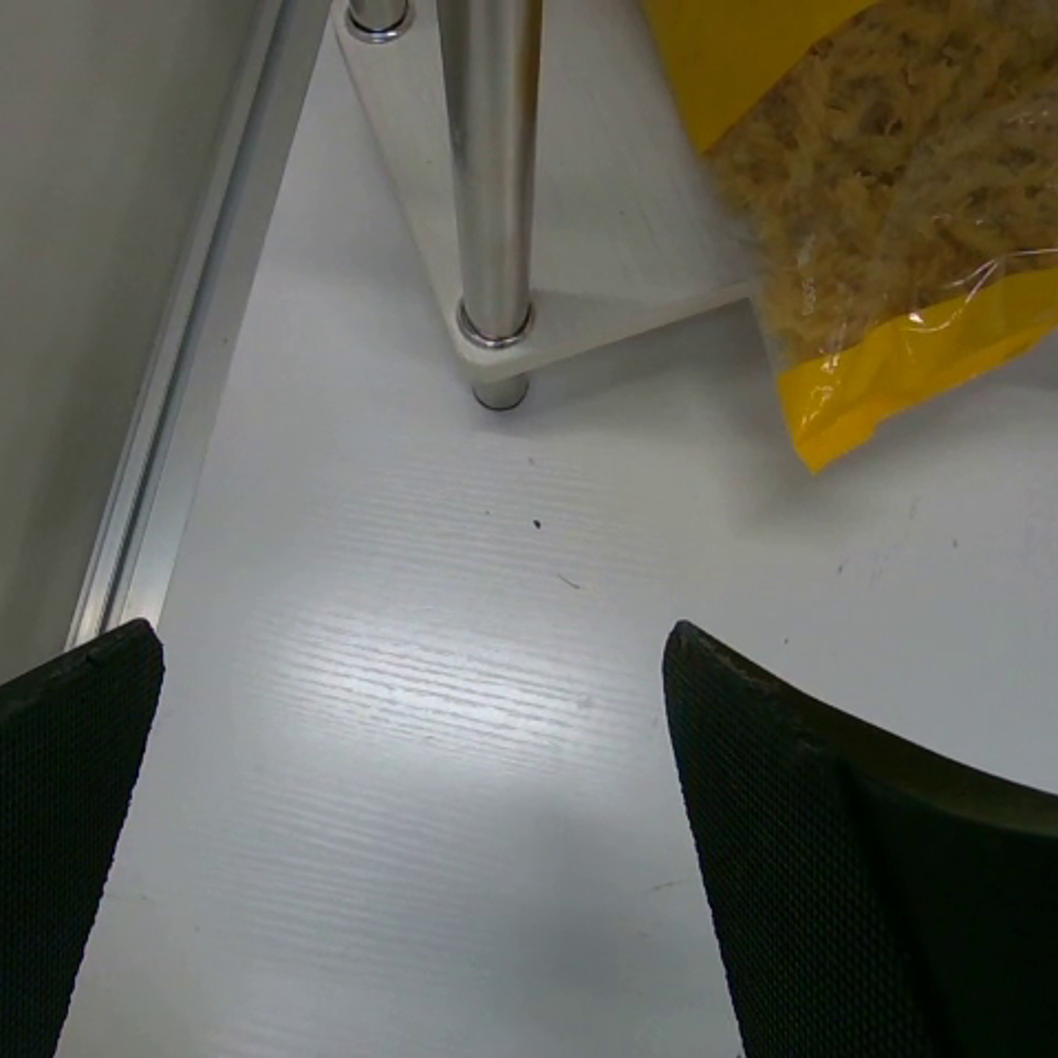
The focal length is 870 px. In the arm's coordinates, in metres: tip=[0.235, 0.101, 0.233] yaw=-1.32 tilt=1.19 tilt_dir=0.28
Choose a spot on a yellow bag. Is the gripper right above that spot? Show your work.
Yellow bag: at (933, 159)
Going straight down, the gripper lands at: (466, 736)
Offset right in the image ≈ 0.167 m
Offset up in the image ≈ 0.184 m
Image right, in the arm's axes = (cos(yaw), sin(yaw)) = (cos(-1.32), sin(-1.32)) = (0.248, -0.969)
Image up, in the arm's axes = (-sin(yaw), cos(yaw)) = (0.969, 0.248)
Move = offset right × image right + offset up × image up = 0.167 × (0.248, -0.969) + 0.184 × (0.969, 0.248) = (0.220, -0.116) m
New position = tip + move = (0.235, 0.101) + (0.220, -0.116) = (0.455, -0.015) m
Distance to move = √(0.220² + (-0.116)²) = 0.249 m
Lined up (within 0.02 m)? 0.249 ≥ 0.02, so no
